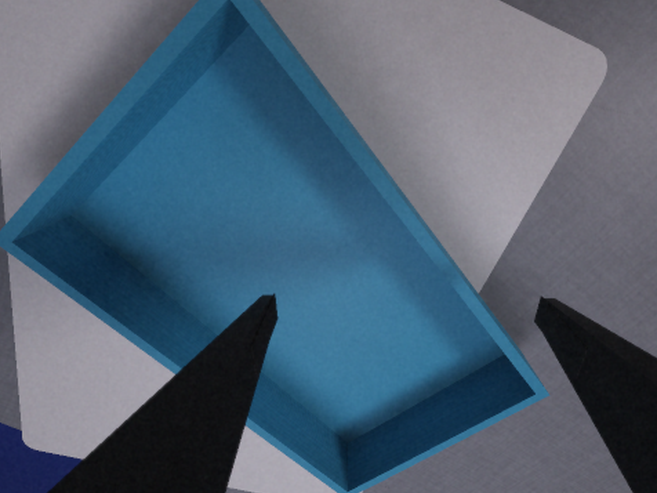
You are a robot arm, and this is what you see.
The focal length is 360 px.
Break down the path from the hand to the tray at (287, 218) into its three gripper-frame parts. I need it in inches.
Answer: Move the gripper 2.0 in to the left, 0.5 in up and 2.3 in forward.
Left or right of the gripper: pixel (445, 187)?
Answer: Right.
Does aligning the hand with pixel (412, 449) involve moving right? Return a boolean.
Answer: True
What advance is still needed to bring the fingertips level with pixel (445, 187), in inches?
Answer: Approx. 2.5 in.
